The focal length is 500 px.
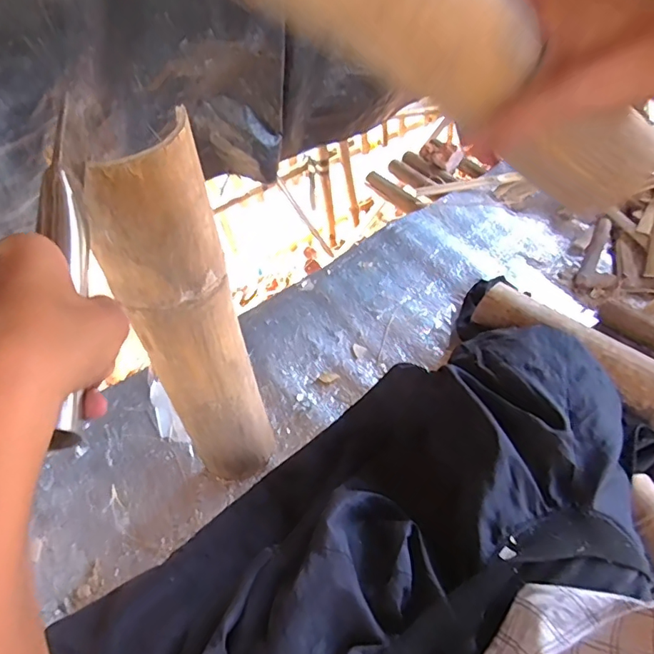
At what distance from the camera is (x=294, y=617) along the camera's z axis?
44.9 cm

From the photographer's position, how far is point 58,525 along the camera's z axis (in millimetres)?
712

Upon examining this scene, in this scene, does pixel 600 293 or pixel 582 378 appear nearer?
pixel 582 378

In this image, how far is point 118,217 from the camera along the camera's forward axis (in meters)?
0.406

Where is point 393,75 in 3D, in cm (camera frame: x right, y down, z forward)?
(3.6, -13.7, 27.2)

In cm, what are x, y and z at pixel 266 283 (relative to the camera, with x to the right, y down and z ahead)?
(-20.2, -14.7, 168.0)

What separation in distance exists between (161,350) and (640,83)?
0.462 meters

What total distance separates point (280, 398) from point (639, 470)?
52.3 centimetres

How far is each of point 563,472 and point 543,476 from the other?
0.070ft

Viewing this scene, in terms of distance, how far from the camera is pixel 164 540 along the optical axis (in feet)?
2.273

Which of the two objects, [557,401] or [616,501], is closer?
[616,501]

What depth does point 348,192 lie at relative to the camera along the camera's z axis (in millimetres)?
1704

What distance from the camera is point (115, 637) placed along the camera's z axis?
49.7cm

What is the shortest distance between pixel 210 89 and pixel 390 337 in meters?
0.696

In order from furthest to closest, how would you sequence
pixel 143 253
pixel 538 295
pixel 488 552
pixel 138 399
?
pixel 538 295
pixel 138 399
pixel 488 552
pixel 143 253

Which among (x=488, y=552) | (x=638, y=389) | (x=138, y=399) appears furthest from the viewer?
(x=138, y=399)

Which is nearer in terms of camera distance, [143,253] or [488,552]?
[143,253]

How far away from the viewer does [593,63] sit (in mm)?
240

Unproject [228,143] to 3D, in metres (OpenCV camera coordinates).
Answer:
(-0.240, -0.448, 1.225)

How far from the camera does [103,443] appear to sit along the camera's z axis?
79.8cm

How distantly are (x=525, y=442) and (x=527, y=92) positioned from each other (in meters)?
0.410

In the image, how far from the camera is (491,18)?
0.255 m

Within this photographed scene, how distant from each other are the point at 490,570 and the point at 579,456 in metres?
0.169
